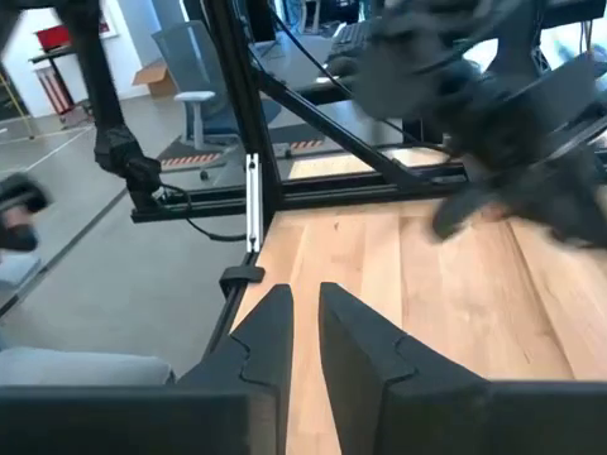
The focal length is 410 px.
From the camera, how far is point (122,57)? 16.3 ft.
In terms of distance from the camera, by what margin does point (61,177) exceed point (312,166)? 9.0 ft.
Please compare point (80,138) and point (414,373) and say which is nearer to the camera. Point (414,373).
